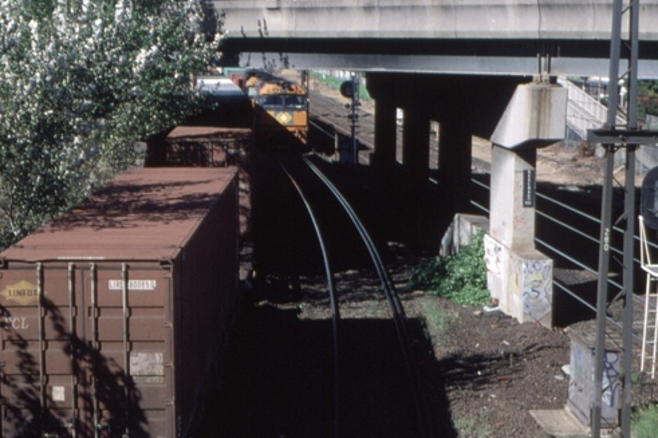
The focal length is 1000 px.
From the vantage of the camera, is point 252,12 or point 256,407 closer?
point 256,407

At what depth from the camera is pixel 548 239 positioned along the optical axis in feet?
103

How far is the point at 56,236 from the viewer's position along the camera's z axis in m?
10.7

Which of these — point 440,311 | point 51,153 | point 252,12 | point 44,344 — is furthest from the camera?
point 252,12

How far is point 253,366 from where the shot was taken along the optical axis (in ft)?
55.2

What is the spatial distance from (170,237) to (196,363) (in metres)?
1.59

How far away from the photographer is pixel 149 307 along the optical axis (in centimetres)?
952

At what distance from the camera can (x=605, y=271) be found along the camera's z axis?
28.8 feet

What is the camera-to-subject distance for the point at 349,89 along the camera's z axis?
51.7 metres

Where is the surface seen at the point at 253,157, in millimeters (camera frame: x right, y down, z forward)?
(-1903, -1557, 25308)

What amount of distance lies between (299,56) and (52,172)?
13.4 meters

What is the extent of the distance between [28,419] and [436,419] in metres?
6.52

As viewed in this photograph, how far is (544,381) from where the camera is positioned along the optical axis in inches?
633

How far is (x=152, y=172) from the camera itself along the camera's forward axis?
17.1 m

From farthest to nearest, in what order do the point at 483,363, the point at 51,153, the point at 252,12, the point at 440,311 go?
the point at 252,12 → the point at 440,311 → the point at 483,363 → the point at 51,153

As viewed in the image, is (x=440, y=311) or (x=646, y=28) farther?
(x=440, y=311)

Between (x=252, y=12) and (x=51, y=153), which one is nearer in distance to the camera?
(x=51, y=153)

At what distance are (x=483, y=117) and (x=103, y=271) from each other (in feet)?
49.9

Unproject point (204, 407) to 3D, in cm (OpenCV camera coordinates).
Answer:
(-151, 230, 1199)

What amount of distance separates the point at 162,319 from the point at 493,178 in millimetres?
13703

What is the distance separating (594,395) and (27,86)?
342 inches

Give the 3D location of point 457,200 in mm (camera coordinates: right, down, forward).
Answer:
(3578, -513, 28343)

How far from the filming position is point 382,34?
918 inches
